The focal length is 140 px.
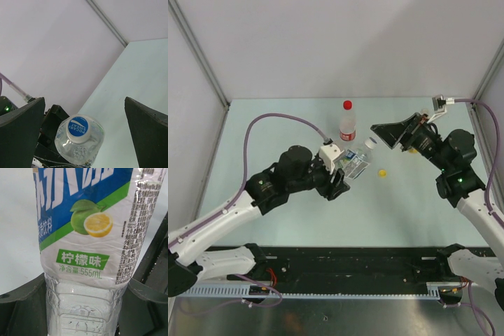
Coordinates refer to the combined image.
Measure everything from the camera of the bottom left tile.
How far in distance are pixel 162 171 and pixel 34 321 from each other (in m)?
0.10

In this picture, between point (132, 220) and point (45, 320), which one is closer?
point (132, 220)

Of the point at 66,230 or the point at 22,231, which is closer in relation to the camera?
the point at 66,230

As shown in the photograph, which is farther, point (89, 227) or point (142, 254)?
point (142, 254)

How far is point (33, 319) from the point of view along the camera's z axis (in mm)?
79

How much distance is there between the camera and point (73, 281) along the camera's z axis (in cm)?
8.4

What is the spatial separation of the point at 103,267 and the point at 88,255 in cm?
1.1

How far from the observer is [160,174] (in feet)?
0.20

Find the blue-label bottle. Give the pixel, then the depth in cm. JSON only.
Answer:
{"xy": [85, 237], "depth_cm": 7.1}

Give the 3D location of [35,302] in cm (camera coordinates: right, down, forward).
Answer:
(-2.8, 2.9, 8.1)

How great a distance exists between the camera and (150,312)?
0.197 ft

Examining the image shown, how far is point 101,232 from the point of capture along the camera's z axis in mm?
69

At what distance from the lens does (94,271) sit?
0.08 meters

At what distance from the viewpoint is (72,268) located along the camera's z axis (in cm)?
8.0

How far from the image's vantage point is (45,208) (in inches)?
2.75

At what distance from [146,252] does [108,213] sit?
38.6cm

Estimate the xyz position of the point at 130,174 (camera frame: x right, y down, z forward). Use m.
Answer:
(0.018, -0.031, 0.056)

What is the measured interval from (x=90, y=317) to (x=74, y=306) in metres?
0.01
